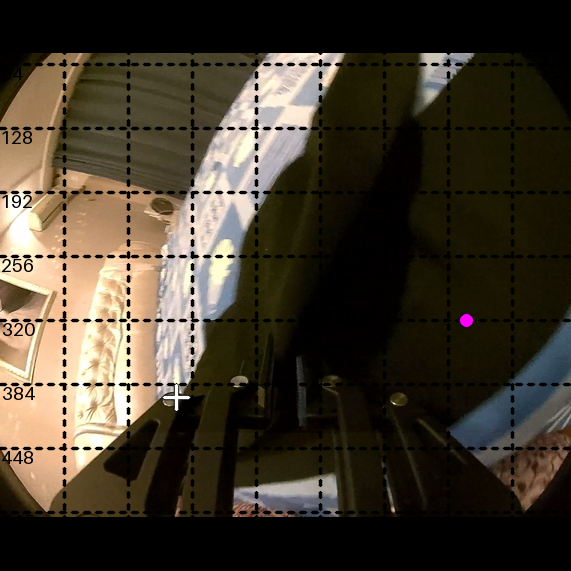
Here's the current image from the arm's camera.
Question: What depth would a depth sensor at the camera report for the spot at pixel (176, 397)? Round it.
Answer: 7 cm.

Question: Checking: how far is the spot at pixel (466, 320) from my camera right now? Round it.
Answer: 8 cm.

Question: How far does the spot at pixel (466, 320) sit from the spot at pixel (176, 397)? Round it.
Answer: 13 cm.

